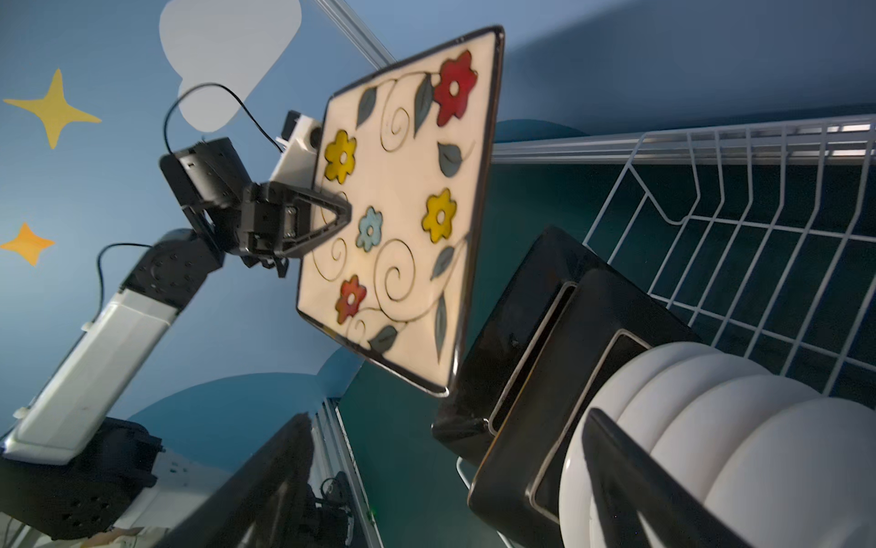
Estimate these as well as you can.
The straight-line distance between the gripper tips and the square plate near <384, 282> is 15 cm.
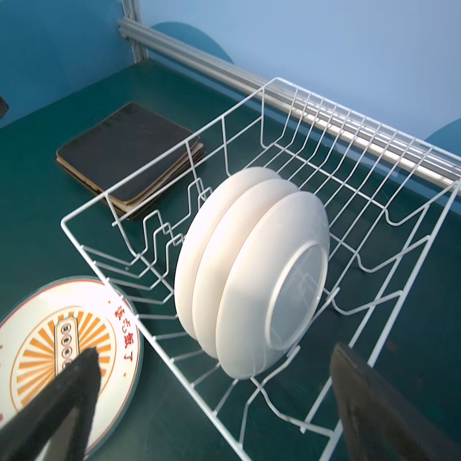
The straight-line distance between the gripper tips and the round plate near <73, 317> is 33 cm.
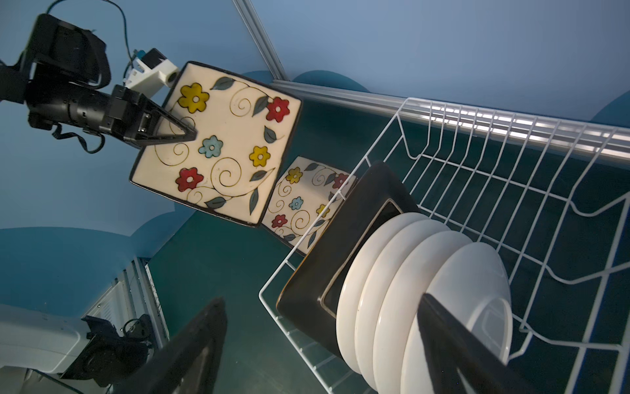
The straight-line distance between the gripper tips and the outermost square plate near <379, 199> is 19 cm.
